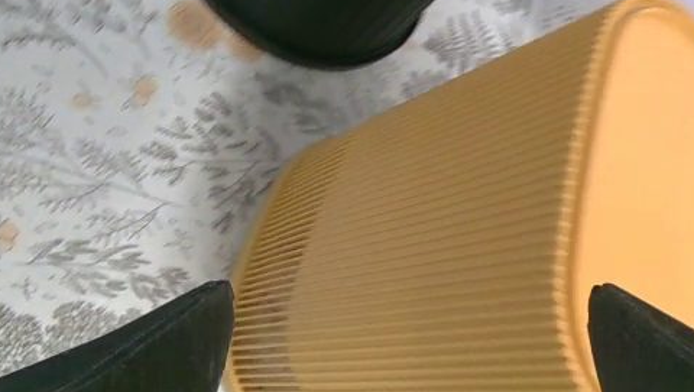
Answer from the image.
Prompt: Nearer to camera: the surface at 540,0, or the surface at 541,123?
Response: the surface at 541,123

Prompt: Nearer to camera: the surface at 58,269, or the surface at 297,155?
Response: the surface at 58,269

Prompt: How far does the camera sit from the surface at 211,217?
Response: around 45.8 cm

Prompt: Depth of the surface at 65,201 from the viewer?
Response: around 41.7 cm

Prompt: How far does the camera sit from the surface at 114,278?
Response: around 42.0 cm

